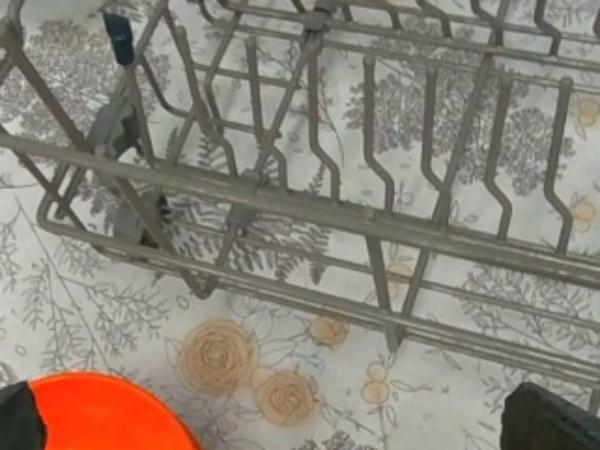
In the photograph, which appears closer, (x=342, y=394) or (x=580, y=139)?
(x=342, y=394)

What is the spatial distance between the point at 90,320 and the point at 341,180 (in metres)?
0.150

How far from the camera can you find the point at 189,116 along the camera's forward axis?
0.458m

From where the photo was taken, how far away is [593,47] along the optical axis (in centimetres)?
44.4

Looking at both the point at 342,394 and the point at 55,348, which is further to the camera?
the point at 55,348

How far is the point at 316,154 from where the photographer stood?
433 mm

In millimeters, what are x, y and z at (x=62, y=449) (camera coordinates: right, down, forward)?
(-97, 92, 320)

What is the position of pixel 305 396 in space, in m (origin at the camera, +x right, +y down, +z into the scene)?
(0.002, 0.082, 0.380)

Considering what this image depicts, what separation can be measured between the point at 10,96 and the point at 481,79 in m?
0.277

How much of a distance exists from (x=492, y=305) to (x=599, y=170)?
8.9cm

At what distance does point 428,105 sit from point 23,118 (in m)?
0.240

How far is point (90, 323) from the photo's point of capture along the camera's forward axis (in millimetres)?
415

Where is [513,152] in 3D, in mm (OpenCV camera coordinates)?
(108, -36, 421)

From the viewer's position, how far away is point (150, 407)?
12.13 inches

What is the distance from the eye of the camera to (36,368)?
40.8 cm

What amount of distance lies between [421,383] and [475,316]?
0.137ft

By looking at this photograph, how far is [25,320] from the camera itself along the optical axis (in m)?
0.422

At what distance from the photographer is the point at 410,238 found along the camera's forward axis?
25.8 centimetres

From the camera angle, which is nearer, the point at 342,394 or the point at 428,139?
the point at 342,394

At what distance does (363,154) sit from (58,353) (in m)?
0.190

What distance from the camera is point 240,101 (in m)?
0.465
